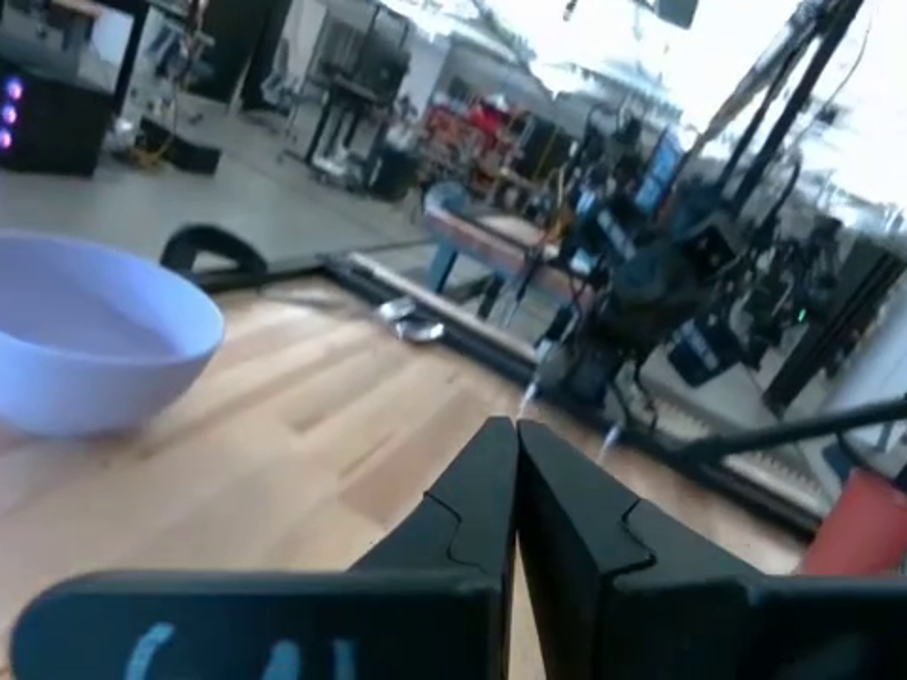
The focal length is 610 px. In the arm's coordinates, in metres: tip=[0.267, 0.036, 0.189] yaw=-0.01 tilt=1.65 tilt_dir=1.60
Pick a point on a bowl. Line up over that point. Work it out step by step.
Bowl: pixel (74, 337)
Where the gripper would land: below the picture
Error right in the picture: about -0.220 m
Error up in the picture: about 0.285 m
Picture right, in the arm's axes = (cos(yaw), sin(yaw)) = (cos(-0.01), sin(-0.01)) = (1.000, -0.010)
Picture up, in the arm's axes = (-sin(yaw), cos(yaw)) = (0.010, 1.000)
Move = error right * picture right + error up * picture up = -0.220 * (1.000, -0.010) + 0.285 * (0.010, 1.000) = (-0.217, 0.287) m
New position = tip + move = (0.267, 0.036) + (-0.217, 0.287) = (0.050, 0.323) m
Length of the move = sqrt((-0.217)^2 + 0.287^2) = 0.360 m
Lined up before the move (within 0.02 m)? 0.360 >= 0.02, so no
